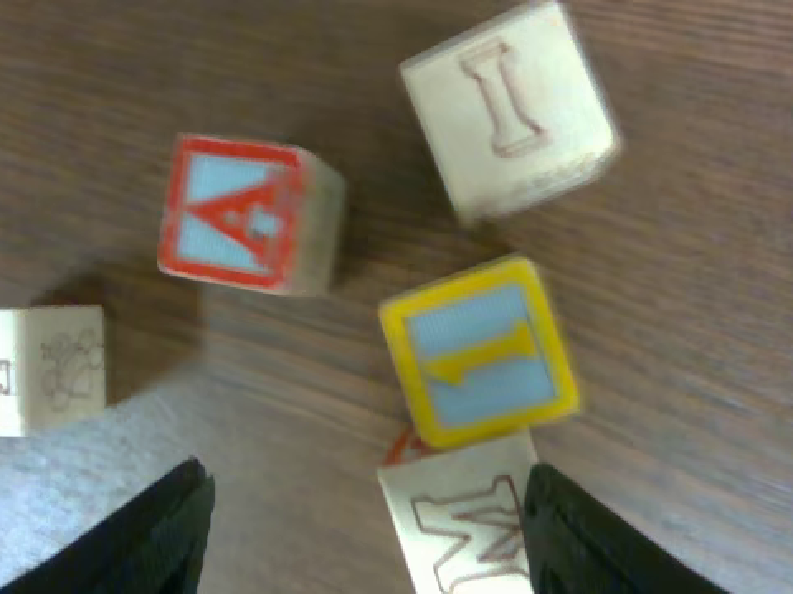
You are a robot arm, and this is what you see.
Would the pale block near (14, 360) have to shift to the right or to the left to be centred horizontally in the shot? right
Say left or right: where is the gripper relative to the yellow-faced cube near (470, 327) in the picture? left
